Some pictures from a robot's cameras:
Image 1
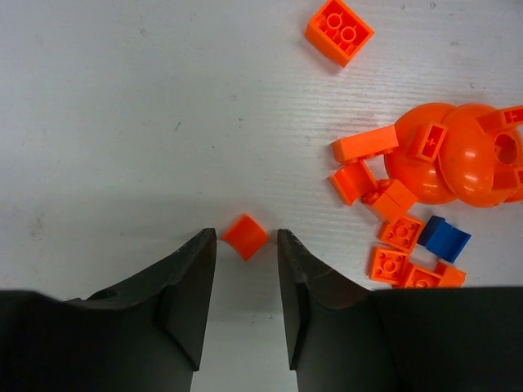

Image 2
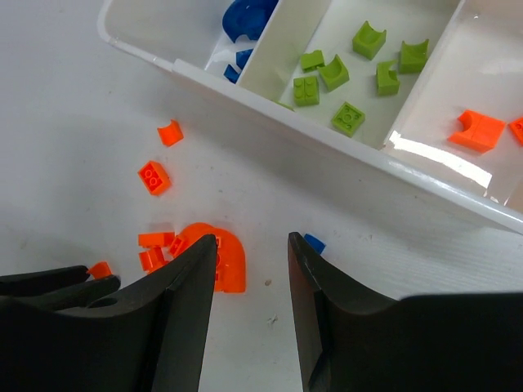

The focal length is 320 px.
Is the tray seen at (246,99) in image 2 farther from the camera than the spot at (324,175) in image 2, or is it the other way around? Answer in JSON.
{"estimate": "spot at (324,175) in image 2"}
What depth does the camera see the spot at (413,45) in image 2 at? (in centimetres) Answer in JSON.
{"estimate_cm": 20.4}
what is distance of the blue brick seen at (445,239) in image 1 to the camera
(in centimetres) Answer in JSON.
{"estimate_cm": 14.6}
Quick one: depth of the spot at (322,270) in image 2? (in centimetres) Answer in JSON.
{"estimate_cm": 9.7}
